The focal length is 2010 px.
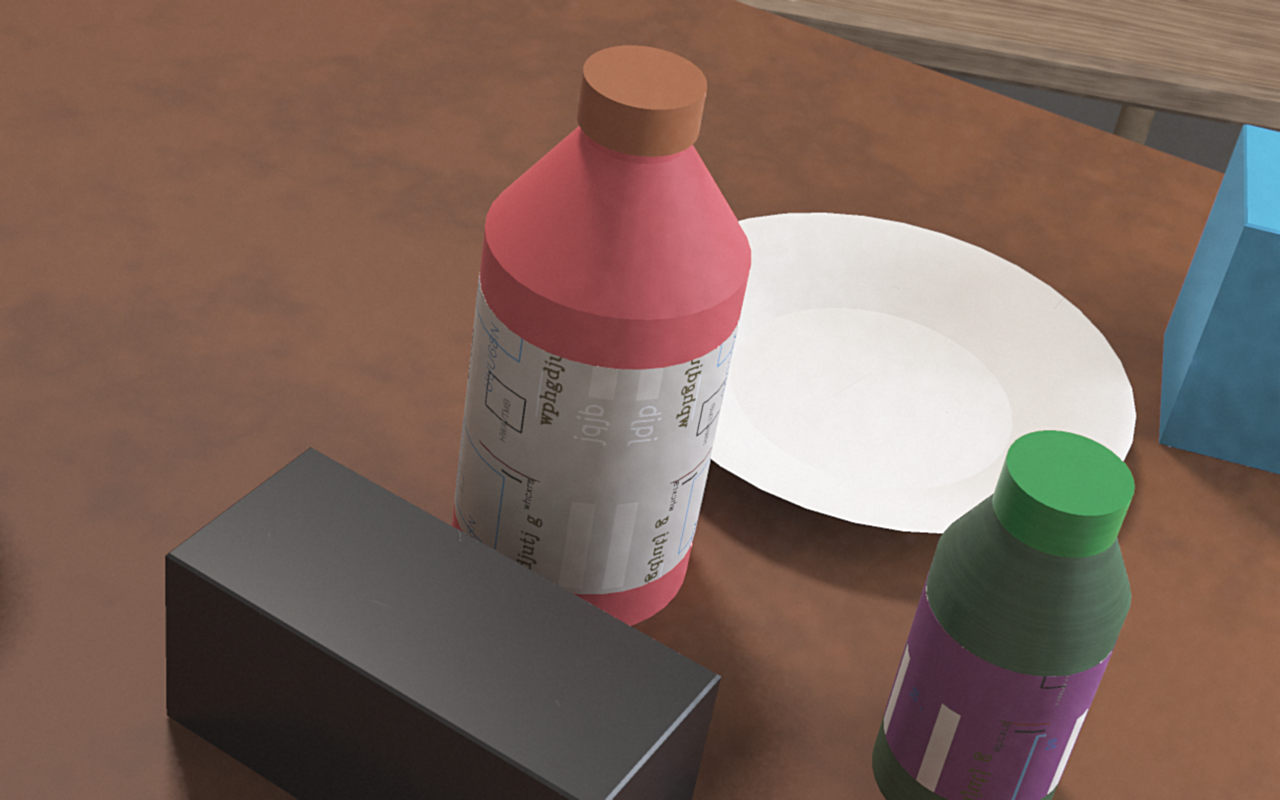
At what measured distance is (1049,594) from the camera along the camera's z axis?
462 millimetres

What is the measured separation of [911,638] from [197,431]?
22.5cm

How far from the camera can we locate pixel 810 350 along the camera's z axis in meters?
0.66

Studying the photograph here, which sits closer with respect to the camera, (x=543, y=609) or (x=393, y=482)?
(x=543, y=609)

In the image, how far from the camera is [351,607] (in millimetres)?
465

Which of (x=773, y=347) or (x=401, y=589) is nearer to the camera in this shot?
(x=401, y=589)

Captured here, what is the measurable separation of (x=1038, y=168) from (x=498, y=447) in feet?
1.11

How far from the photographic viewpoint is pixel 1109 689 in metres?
0.56

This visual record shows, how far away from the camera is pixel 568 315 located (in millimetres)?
485

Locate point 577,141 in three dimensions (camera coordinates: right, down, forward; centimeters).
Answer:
(-1.5, -6.3, 48.8)

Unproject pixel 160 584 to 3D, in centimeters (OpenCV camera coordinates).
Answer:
(-12.9, 5.0, 54.1)

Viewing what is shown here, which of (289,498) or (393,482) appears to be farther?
(393,482)

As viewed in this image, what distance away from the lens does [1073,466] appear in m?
0.46

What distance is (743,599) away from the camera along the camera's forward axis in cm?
56.9

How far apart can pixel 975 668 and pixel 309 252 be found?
295mm

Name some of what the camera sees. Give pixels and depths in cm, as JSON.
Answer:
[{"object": "plate", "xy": [902, 370], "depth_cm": 65.8}]

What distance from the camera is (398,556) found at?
481mm

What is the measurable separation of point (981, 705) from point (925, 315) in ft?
0.74
